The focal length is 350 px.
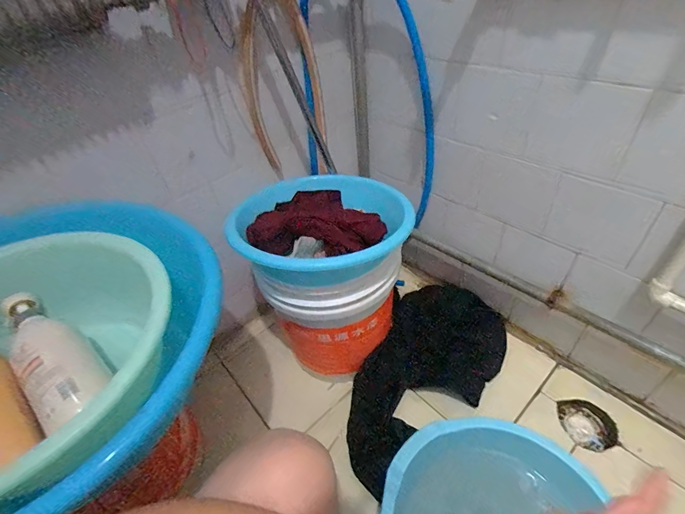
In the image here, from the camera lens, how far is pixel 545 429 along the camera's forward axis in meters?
0.76

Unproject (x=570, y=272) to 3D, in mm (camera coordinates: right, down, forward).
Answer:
(467, 32, 720)

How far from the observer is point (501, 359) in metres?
0.84

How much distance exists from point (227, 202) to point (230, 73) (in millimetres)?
327

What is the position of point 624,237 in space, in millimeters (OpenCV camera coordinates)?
(487, -33, 606)

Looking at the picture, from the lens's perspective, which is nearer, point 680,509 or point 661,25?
point 661,25

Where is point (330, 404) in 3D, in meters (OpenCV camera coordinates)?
(-0.029, 0.345, 0.822)

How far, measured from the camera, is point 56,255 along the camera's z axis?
503 millimetres

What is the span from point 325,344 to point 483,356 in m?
0.40

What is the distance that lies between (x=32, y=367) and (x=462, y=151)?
0.79m

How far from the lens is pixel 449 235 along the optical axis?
35.69 inches

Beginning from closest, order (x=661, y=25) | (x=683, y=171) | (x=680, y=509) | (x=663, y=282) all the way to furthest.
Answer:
1. (x=661, y=25)
2. (x=683, y=171)
3. (x=663, y=282)
4. (x=680, y=509)

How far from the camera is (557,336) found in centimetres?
82.6

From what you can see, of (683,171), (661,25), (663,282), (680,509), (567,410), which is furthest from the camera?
(567,410)

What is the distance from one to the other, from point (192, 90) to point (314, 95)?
0.27m

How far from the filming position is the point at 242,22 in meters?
0.62

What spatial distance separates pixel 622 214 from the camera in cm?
59.0

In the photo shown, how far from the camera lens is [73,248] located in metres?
0.51

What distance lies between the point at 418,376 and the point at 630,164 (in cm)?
57.4

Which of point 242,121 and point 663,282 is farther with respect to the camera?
point 242,121

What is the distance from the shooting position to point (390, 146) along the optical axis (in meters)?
0.90

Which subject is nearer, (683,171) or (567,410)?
(683,171)

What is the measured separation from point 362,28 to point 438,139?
0.28 meters
